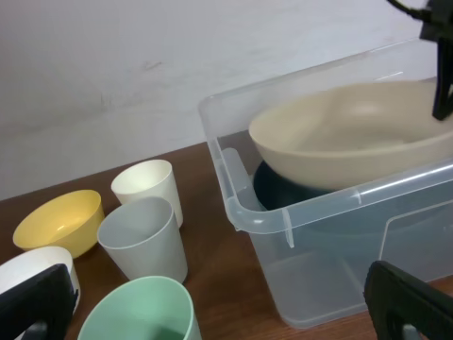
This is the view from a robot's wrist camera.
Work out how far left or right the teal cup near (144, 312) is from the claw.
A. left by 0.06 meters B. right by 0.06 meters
A. left by 0.06 meters
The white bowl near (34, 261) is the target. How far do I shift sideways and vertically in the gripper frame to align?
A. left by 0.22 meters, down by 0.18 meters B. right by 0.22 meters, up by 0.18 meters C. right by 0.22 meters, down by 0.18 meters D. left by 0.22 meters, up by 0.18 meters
A. left by 0.22 meters, down by 0.18 meters
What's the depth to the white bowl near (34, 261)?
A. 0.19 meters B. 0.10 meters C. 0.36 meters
C. 0.36 meters
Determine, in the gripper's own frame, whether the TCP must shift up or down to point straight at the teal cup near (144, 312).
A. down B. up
A. down
